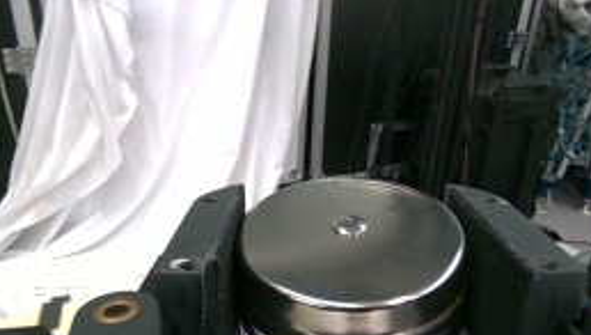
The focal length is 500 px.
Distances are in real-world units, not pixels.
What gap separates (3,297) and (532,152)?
1922 millimetres

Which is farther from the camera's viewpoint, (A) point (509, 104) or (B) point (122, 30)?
(A) point (509, 104)

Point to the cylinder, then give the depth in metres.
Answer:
[349,301], 0.065 metres

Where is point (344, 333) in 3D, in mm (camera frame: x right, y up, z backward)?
(7, -22, -66)

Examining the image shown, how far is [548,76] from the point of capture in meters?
2.086

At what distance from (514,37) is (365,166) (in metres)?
0.889

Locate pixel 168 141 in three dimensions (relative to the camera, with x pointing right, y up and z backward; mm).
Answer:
(-433, 88, -1708)

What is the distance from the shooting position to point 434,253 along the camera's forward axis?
7.4 cm

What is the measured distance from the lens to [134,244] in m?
1.699

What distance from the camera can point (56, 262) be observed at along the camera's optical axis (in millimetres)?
1605

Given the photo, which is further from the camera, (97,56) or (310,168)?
(310,168)

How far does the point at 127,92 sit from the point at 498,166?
1.370 metres

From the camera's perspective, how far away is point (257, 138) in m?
1.754

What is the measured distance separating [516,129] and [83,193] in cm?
155.6

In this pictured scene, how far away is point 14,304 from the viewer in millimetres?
1420

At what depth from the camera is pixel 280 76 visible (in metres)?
1.734

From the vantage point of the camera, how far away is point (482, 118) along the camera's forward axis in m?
1.829
